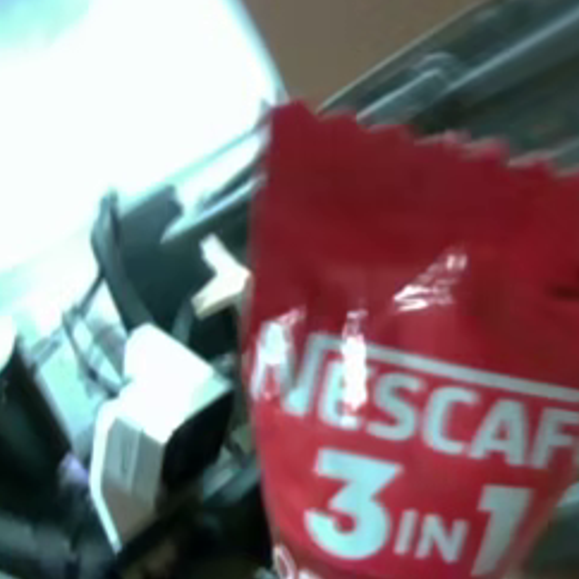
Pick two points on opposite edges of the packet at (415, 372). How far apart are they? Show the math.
True size ≈ 3.1 cm
Edges: (252, 240), (561, 490)
Size in the image = sqrt((561 - 252)^2 + (490 - 240)^2) = 397 px
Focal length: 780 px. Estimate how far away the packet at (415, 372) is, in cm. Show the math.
Distance = focal length * true size / size in the image = 780 * 3.1 / 397 = 6.1 cm
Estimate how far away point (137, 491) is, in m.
0.283
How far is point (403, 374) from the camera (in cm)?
5.9
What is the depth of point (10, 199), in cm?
323.5
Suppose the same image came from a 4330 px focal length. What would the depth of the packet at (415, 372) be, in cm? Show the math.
Distance = focal length * true size / size in the image = 4330 * 3.1 / 397 = 33.8 cm
